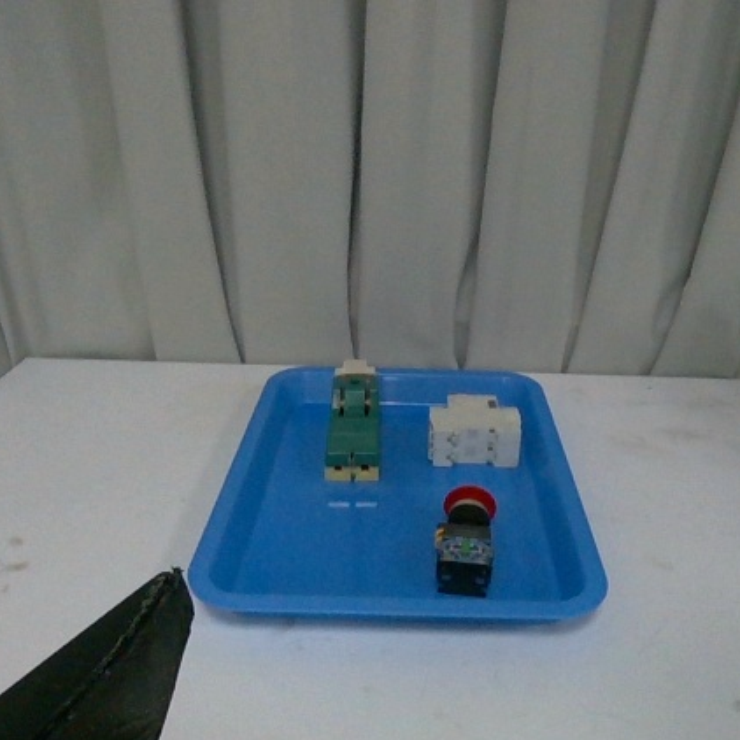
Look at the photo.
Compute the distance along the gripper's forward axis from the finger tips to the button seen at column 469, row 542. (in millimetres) It's 282 millimetres.
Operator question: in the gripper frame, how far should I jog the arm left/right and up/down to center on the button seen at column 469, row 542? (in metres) It's 0.037 metres to the right and 0.222 metres down.
